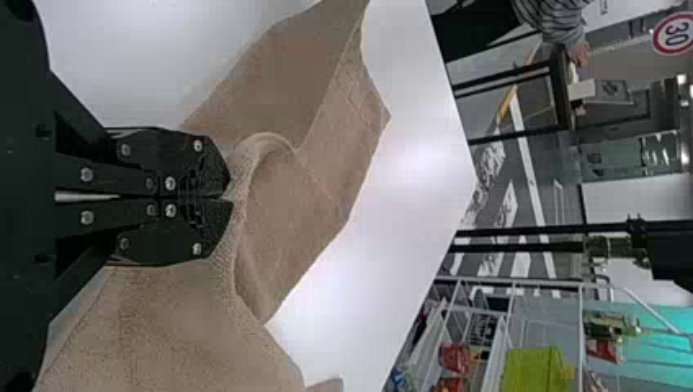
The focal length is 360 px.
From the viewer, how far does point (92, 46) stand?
252 millimetres

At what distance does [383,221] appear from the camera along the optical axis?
0.530m

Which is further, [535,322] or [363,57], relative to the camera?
[535,322]

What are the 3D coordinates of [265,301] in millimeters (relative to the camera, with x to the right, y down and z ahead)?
(-84, 104, 344)

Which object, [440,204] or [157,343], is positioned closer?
[157,343]

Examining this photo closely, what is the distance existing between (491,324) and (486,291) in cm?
43.3

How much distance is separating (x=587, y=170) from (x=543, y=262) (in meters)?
5.741

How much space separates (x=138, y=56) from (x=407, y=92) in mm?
456

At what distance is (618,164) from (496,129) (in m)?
7.708

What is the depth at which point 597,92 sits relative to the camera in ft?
5.812

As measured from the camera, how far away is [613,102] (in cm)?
177.3

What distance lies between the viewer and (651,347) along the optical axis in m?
1.772

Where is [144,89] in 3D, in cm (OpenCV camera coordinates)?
(-16.3, -8.3, 27.8)

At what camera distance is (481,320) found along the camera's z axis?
2.459m

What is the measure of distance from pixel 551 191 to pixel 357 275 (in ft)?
25.188

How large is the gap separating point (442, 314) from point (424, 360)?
16.45 inches

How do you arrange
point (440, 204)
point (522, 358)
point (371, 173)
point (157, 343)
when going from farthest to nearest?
point (522, 358), point (440, 204), point (371, 173), point (157, 343)

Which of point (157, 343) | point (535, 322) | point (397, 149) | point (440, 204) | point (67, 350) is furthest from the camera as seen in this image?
point (535, 322)

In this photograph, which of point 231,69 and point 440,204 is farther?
point 440,204

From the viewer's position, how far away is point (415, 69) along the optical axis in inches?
26.42

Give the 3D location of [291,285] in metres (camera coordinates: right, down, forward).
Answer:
(-0.064, 0.096, 0.376)

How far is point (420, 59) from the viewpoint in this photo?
0.694 m

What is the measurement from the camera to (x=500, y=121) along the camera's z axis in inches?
174.56
